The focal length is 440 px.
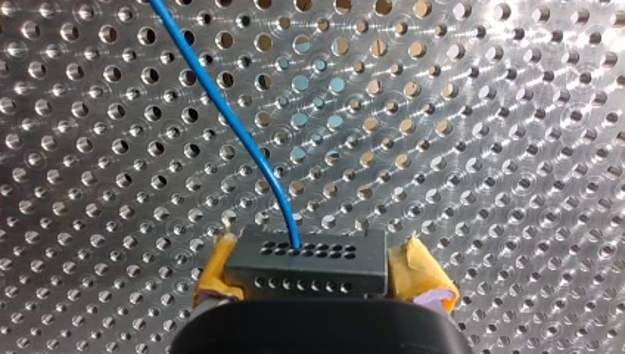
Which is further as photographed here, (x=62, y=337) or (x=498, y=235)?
(x=62, y=337)

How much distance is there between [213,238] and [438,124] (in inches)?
5.86

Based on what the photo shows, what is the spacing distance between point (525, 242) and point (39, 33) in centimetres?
29.7

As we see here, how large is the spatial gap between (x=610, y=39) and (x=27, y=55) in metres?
0.306

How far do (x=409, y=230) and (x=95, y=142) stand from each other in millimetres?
189

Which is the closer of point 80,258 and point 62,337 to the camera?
point 80,258

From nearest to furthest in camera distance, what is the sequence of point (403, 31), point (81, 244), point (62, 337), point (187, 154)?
point (403, 31) → point (187, 154) → point (81, 244) → point (62, 337)

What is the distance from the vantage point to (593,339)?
11.62 inches

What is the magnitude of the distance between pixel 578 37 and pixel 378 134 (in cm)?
11.3

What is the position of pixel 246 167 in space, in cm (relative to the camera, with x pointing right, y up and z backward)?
(-3.9, 1.3, -25.7)

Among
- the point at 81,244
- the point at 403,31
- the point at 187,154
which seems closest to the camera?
the point at 403,31

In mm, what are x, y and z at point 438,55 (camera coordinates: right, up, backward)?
(65, 70, -233)

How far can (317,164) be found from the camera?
0.255m

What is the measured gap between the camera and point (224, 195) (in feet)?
0.860

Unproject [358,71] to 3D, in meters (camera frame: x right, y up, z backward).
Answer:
(0.024, 0.063, -0.237)

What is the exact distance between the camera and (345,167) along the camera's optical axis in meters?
0.255

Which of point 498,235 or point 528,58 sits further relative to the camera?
point 498,235

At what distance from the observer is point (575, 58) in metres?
0.233

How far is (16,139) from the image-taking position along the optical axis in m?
0.252

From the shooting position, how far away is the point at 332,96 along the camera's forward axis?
0.241 meters

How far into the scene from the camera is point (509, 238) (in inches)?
10.62

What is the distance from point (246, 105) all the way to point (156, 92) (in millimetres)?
49

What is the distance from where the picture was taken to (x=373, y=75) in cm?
23.7
